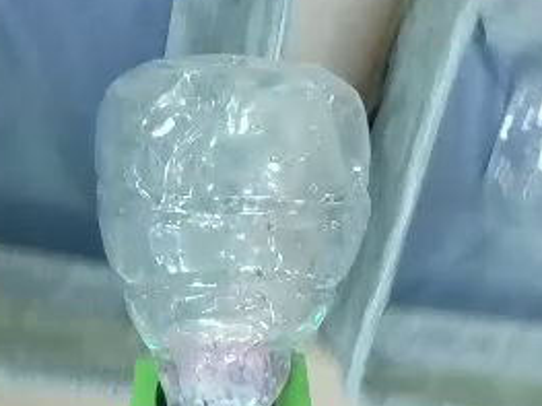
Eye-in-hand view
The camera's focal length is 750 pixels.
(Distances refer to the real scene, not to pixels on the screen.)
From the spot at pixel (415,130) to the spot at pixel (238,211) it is 185 millimetres.
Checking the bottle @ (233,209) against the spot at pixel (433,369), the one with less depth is the bottle @ (233,209).
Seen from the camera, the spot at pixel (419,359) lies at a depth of 414 millimetres.
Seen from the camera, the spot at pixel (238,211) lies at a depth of 130 millimetres.
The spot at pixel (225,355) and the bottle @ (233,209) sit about 26 millimetres from each other.
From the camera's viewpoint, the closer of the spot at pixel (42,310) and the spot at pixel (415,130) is the spot at pixel (415,130).
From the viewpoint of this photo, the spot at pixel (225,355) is 129 millimetres away.
